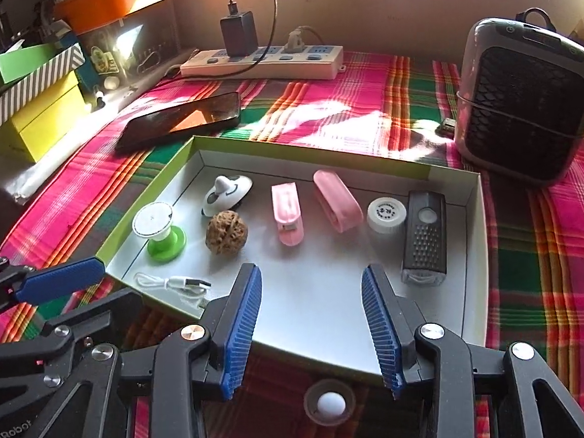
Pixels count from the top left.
[request] Is the walnut small enough across to fit a 4.4 centimetres opening? (Y/N)
[reply] Y
[request] Which is farther out, the walnut or the black phone seen at column 213, row 113?
[reply] the black phone
[request] For this image, determine the depth of the small heater seen at column 526, row 95.
[reply] 18.6 centimetres
[request] How far is the white ball seen at column 332, row 404 from where the picture was taken?
[reply] 11.6 centimetres
